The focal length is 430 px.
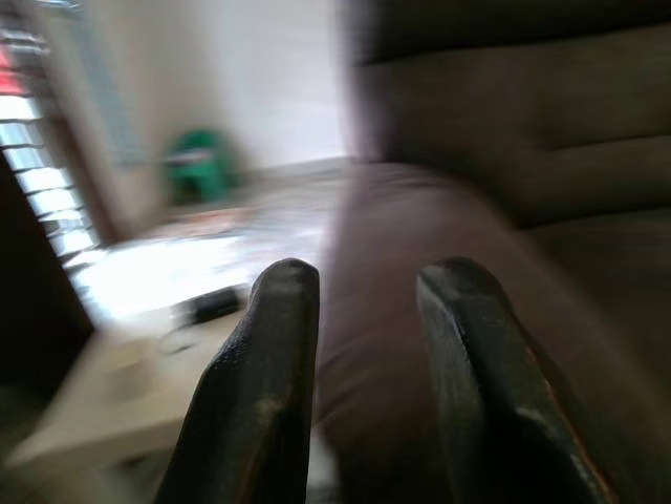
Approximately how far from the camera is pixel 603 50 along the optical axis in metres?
0.724

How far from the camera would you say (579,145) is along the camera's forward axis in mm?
733

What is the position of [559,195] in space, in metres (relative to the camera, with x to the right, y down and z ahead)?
(0.384, -0.096, 0.740)

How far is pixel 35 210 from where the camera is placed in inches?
29.21

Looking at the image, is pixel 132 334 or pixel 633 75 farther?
pixel 132 334

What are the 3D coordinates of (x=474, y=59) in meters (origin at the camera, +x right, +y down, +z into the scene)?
(0.232, -0.333, 0.732)

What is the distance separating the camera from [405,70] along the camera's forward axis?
2.433 ft

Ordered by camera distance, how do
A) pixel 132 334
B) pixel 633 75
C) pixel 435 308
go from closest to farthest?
pixel 435 308 → pixel 633 75 → pixel 132 334

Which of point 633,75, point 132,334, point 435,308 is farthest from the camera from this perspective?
point 132,334

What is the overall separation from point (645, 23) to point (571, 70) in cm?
14.9

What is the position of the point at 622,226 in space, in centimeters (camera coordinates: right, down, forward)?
(47.3, -4.1, 70.7)

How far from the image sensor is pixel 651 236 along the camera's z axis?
26.10 inches

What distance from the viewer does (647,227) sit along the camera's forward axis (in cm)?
68.9

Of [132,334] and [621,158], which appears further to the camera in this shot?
[132,334]

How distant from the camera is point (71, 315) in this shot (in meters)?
0.818

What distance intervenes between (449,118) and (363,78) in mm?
175

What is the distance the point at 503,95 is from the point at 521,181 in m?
0.151

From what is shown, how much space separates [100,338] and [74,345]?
8.0 cm

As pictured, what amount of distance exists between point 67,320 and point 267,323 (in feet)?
3.052

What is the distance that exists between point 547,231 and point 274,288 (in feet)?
2.518

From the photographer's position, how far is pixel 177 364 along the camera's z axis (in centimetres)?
69.7

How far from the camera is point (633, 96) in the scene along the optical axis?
2.371 ft
